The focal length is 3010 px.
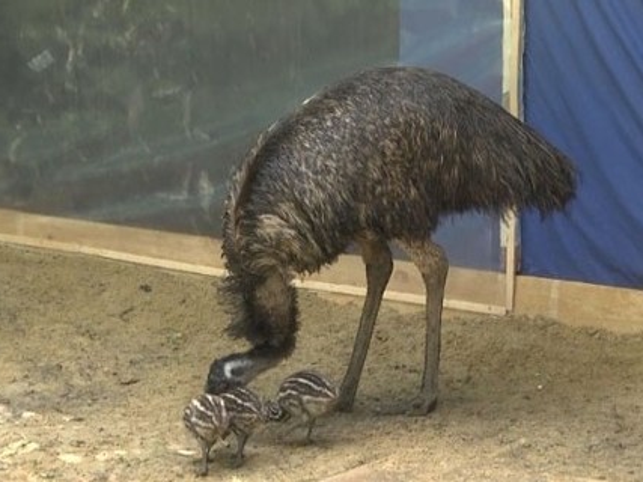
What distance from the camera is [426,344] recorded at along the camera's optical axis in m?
11.9

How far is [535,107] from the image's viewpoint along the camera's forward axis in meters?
13.5

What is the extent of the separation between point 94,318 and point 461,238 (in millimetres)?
2067

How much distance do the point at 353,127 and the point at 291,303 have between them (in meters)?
0.72

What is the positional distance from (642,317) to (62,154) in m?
4.81

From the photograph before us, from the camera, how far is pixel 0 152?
17533 mm

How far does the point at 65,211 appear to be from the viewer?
17.1 m

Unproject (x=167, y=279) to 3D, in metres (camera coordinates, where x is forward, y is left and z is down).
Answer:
(15.92, 0.81, 0.20)

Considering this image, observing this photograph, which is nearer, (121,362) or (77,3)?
(121,362)

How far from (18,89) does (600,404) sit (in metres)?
6.09

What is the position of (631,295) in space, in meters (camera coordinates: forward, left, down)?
(13.34, -1.38, 0.24)

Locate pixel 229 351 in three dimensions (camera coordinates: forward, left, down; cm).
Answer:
(1403, 43, 52)

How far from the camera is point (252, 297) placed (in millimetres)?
11409

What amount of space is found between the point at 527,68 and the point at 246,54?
2.25 m

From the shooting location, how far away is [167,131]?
16117 mm

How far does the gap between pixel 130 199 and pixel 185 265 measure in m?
0.72

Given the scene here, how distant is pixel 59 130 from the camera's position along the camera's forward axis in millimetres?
16998

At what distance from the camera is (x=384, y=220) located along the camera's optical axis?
37.2 feet

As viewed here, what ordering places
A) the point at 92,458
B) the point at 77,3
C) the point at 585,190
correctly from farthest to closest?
1. the point at 77,3
2. the point at 585,190
3. the point at 92,458

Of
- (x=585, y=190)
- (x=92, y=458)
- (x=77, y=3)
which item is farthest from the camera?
(x=77, y=3)

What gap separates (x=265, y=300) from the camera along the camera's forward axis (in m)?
11.4

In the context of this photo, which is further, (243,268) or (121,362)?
(121,362)
